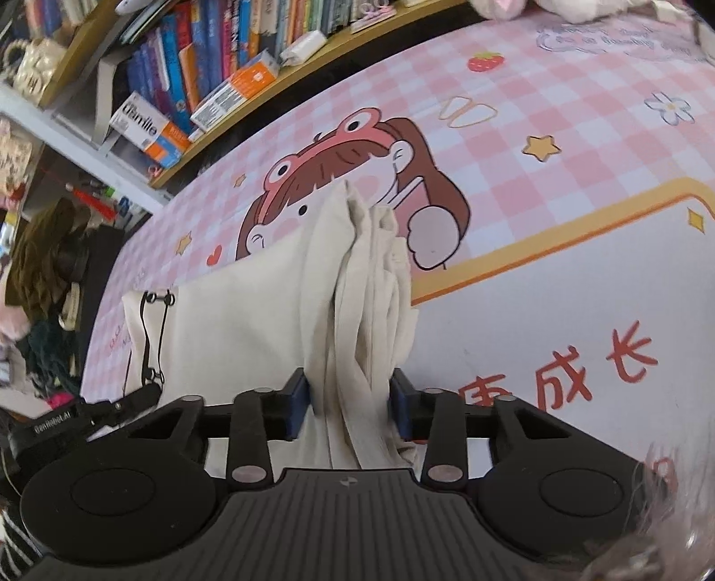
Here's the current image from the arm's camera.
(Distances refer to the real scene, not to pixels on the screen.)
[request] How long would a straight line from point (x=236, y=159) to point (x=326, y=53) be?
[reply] 0.189 m.
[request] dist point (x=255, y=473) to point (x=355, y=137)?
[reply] 0.286 m.
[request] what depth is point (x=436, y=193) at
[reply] 0.202 m.
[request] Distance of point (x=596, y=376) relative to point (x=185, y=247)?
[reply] 0.423 m.
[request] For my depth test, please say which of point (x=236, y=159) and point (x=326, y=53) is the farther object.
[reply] Point (x=236, y=159).
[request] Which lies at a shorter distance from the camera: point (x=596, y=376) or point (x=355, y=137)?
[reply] Point (x=596, y=376).
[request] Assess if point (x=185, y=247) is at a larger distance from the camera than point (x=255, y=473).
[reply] Yes.
